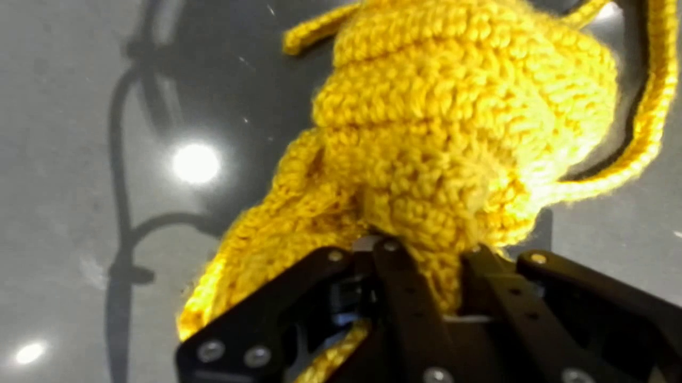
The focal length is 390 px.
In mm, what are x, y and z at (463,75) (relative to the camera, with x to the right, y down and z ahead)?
(39, -37, 125)

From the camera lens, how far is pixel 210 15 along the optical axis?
18.1cm

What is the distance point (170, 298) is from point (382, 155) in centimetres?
12.9

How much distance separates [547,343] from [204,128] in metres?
0.161

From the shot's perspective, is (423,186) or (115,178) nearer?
(423,186)

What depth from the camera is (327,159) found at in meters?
0.144

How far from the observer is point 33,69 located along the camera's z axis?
0.604 ft

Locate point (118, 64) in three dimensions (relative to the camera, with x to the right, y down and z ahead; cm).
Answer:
(-10.5, -6.0, 18.3)

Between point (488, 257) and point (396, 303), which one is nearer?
point (396, 303)

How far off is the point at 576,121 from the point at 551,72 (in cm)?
2.1

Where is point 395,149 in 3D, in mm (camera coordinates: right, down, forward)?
(17, -14, 129)

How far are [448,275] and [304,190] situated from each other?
61 millimetres

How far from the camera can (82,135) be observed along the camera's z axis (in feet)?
0.607

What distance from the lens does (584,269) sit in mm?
118

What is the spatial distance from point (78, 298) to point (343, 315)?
0.145 meters

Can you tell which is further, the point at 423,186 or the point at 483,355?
the point at 423,186

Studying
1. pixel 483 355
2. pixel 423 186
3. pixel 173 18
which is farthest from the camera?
pixel 173 18

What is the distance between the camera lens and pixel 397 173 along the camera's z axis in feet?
0.416

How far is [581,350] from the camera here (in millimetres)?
75

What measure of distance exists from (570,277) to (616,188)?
95 millimetres

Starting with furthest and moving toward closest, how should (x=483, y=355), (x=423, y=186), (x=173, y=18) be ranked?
(x=173, y=18) → (x=423, y=186) → (x=483, y=355)

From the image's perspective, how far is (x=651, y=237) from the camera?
0.592 feet

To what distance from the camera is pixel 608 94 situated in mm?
143
